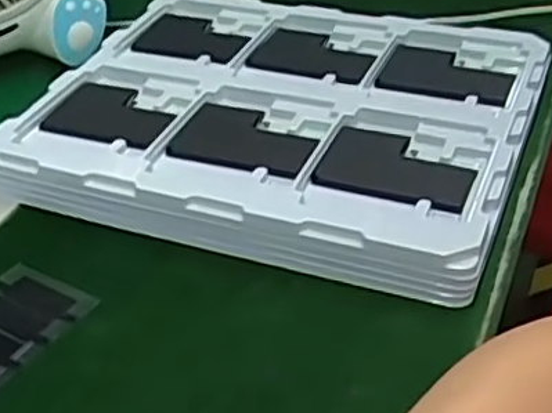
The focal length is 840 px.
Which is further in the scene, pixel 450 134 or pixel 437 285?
pixel 450 134

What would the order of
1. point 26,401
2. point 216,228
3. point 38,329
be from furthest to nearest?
1. point 216,228
2. point 38,329
3. point 26,401

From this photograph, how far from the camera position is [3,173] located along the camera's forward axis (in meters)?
0.533

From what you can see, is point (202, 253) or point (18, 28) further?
point (18, 28)

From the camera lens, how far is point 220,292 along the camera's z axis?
47.1cm

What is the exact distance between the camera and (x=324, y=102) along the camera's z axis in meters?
0.595

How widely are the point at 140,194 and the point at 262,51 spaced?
0.742 feet

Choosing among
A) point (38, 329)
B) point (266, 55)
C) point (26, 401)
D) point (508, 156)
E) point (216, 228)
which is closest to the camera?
point (26, 401)

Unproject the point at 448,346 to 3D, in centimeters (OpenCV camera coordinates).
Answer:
(8.7, 7.0, 42.5)

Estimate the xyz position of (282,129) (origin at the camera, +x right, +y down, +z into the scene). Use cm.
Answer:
(0.4, -5.3, 57.4)

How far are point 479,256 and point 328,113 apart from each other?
0.174 meters

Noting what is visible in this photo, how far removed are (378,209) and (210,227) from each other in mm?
97

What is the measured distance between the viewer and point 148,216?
19.78 inches

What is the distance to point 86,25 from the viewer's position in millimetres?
719

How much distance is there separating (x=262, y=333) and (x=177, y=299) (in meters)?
0.061

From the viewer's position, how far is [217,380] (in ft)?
1.340

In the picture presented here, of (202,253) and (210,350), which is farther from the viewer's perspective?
(202,253)

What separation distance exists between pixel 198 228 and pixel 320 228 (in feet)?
0.250

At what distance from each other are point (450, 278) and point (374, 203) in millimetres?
72

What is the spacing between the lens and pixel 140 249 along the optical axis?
0.515m

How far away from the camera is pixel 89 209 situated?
0.521m

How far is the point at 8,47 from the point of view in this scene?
0.713 meters

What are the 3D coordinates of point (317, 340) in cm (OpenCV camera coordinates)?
(2.1, 6.9, 42.9)
